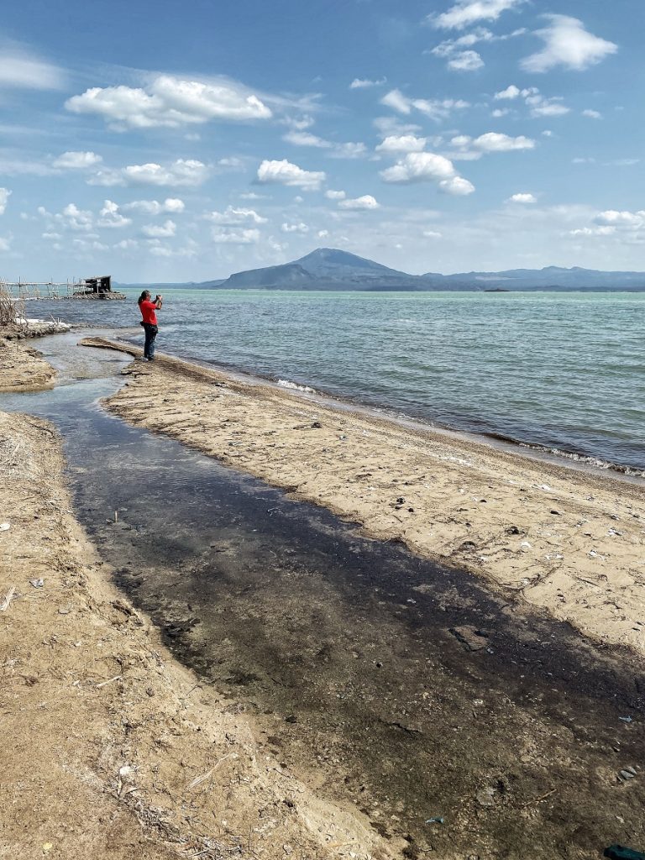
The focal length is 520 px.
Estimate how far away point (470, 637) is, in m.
5.086
